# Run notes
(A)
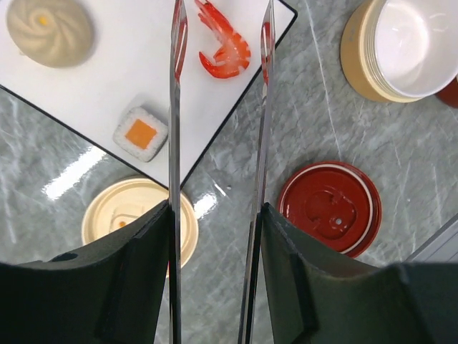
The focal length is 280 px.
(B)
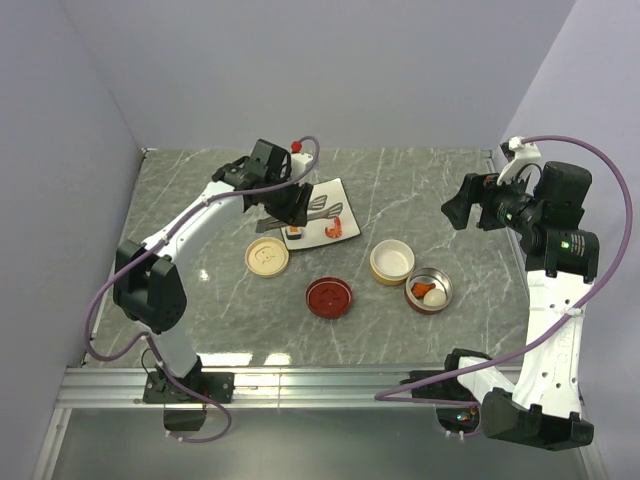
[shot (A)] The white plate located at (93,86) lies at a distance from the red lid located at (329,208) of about 280 millimetres.
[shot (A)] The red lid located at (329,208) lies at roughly 326 millimetres from the camera.
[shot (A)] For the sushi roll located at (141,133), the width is 41 millimetres.
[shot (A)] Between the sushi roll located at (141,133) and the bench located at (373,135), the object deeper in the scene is the bench.
